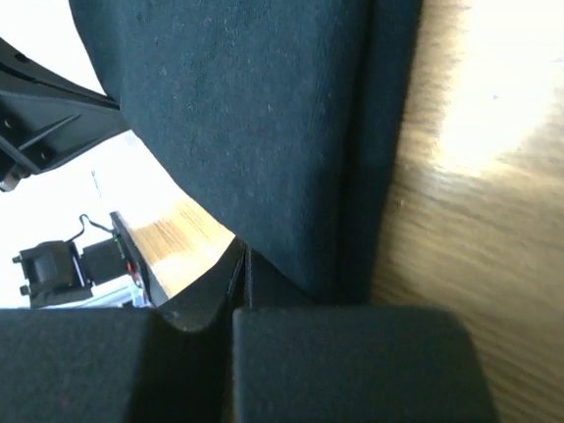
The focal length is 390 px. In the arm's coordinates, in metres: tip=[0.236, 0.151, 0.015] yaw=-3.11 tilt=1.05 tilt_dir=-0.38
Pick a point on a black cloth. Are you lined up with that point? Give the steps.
Black cloth: at (256, 67)
Where the gripper would land if it went straight down: (252, 238)
Offset right in the image ≈ 0.023 m
Offset up in the image ≈ 0.070 m
Image right, in the arm's axes = (cos(yaw), sin(yaw)) = (cos(-3.11), sin(-3.11)) = (-1.000, -0.032)
Image up, in the arm's axes = (-sin(yaw), cos(yaw)) = (0.032, -1.000)
Move = offset right * image right + offset up * image up = 0.023 * (-1.000, -0.032) + 0.070 * (0.032, -1.000) = (-0.021, -0.071) m
Target = tip + move = (0.236, 0.151) + (-0.021, -0.071) = (0.215, 0.080) m
Distance to move = sqrt((-0.021)^2 + (-0.071)^2) = 0.074 m
Lined up (within 0.02 m)? 0.074 >= 0.02, so no
